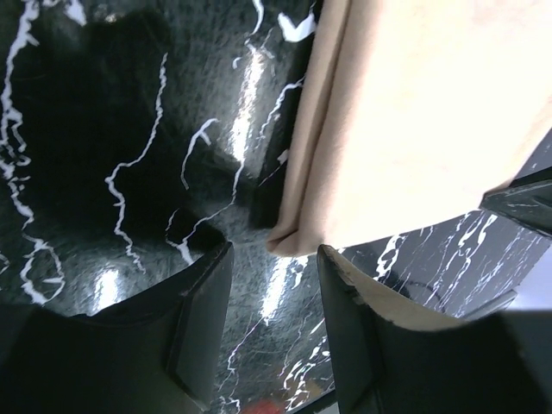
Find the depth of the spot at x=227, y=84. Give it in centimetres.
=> approximately 11.1 cm
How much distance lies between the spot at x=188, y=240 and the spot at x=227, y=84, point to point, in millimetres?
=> approximately 63 mm
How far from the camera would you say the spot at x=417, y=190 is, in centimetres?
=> approximately 18.6 cm
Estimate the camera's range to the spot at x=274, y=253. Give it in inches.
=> approximately 6.1 in
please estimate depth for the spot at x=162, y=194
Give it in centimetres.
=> approximately 11.9 cm
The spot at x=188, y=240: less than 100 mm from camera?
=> no
